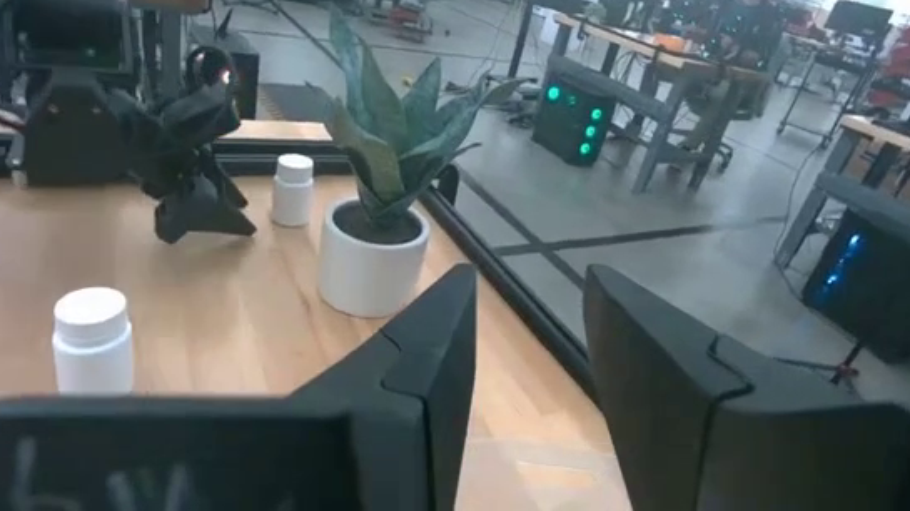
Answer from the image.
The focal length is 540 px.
<question>Gripper vs the white cap at [91, 309] in the camera picture: move up or move down to point straight at it?</question>
<answer>down</answer>
<question>teleop check: sideways distance from claw to the white cap at [91, 309], in inches? Just the number. Positive means right.</question>
<answer>-9.5</answer>
<question>How much does the wrist need to advance for the fingertips to be even with the white cap at [91, 309], in inches? Just the number.</question>
<answer>7.2</answer>
